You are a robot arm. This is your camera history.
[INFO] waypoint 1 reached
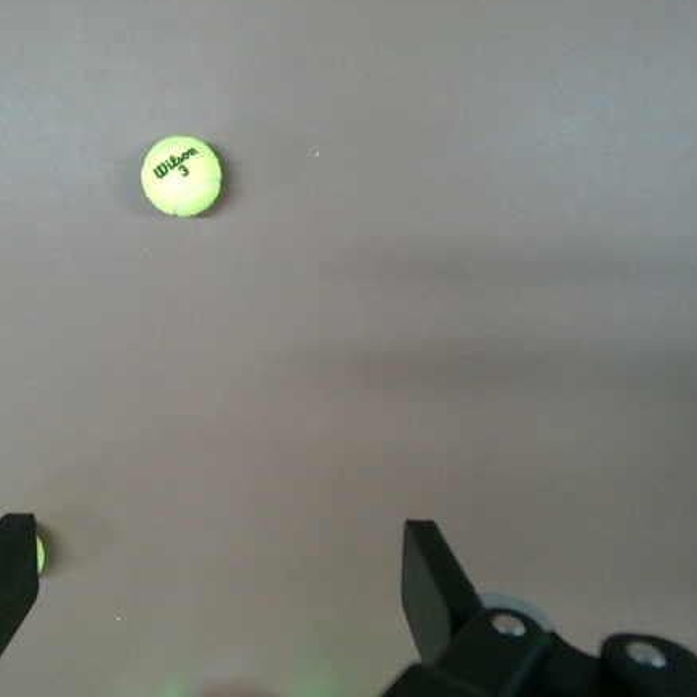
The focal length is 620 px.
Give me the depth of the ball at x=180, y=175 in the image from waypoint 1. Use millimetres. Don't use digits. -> five hundred eighteen millimetres
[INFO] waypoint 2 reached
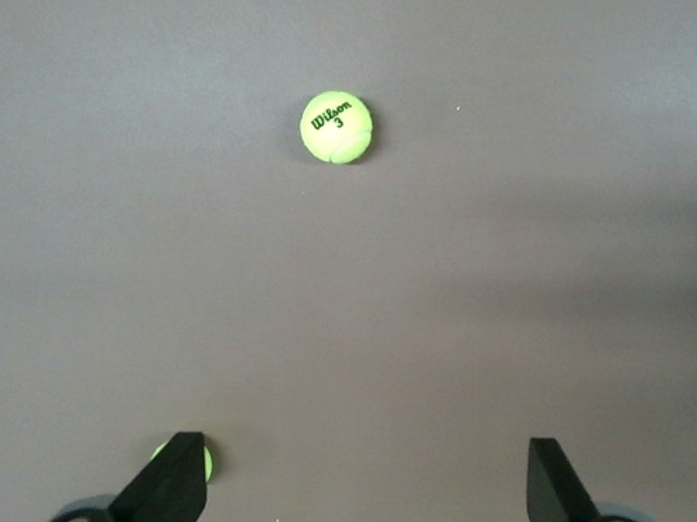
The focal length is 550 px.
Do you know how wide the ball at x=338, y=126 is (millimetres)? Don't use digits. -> sixty-nine millimetres
